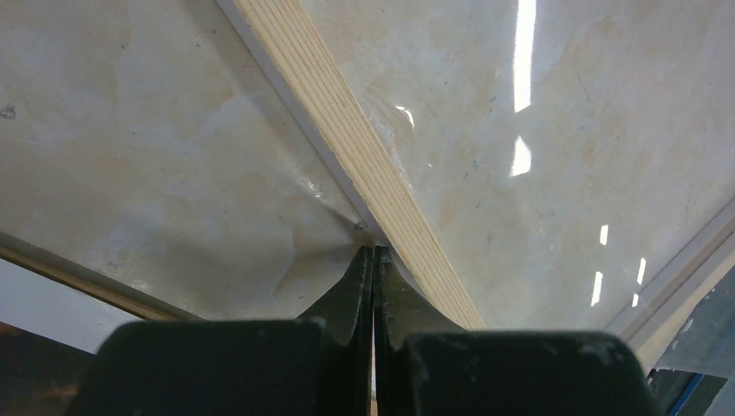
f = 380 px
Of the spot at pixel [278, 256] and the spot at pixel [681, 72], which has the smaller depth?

spot at pixel [278, 256]

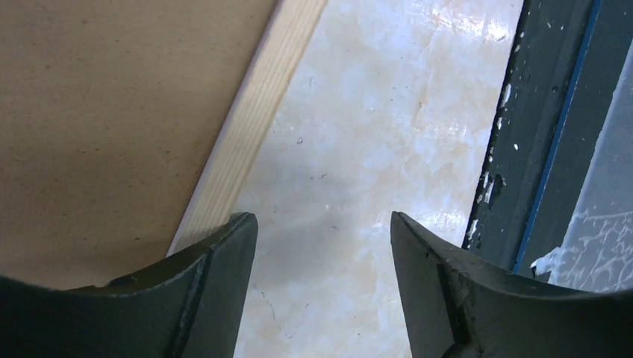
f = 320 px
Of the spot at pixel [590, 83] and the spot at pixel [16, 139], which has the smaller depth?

spot at pixel [16, 139]

